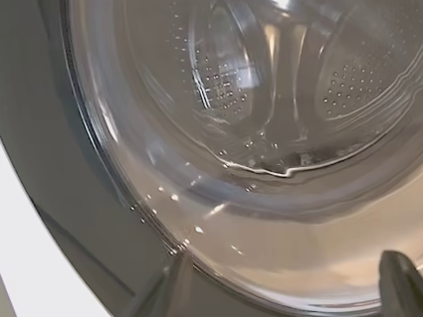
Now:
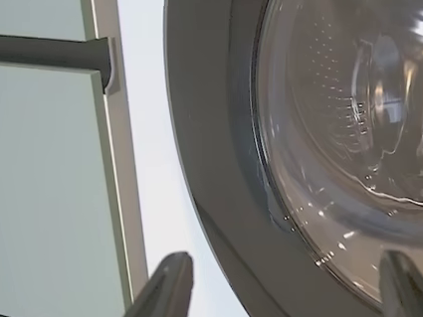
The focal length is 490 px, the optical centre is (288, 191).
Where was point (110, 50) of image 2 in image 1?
out of view
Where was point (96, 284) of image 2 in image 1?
out of view
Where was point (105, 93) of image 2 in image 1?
out of view
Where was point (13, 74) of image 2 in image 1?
out of view
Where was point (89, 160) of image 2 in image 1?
out of view
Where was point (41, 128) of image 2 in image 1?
out of view
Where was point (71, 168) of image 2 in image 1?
out of view
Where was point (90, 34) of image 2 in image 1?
out of view
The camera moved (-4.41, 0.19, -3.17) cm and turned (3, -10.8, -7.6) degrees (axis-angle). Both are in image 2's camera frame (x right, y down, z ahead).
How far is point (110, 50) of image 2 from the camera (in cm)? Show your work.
In image 1: out of view, so can't triangulate
Depth by eye ≈ 47.4 cm
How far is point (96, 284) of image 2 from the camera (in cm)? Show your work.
In image 1: out of view, so can't triangulate
Depth by eye ≈ 63.5 cm
